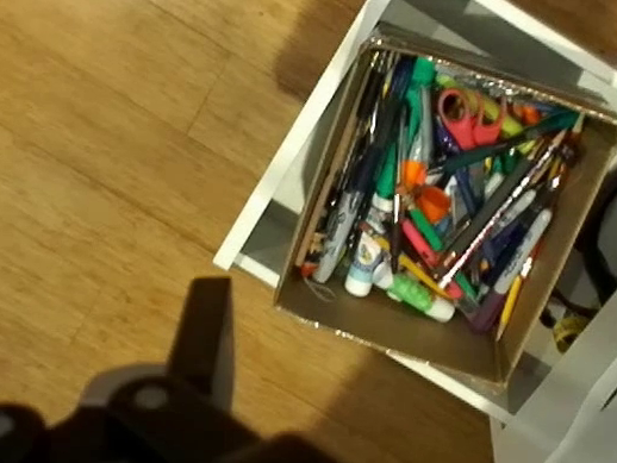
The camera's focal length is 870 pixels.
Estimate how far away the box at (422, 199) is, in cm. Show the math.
Physical size ≈ 21.1 cm
Edge pixels: (319, 162), (568, 253)
Size in pixels = √((568 - 319)² + (253 - 162)²) = 265 px
Distance = focal length × physical size / size in pixels = 870 × 21.1 / 265 = 69.3 cm
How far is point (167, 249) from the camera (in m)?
1.356
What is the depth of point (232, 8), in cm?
122.3
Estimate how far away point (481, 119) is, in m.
0.693
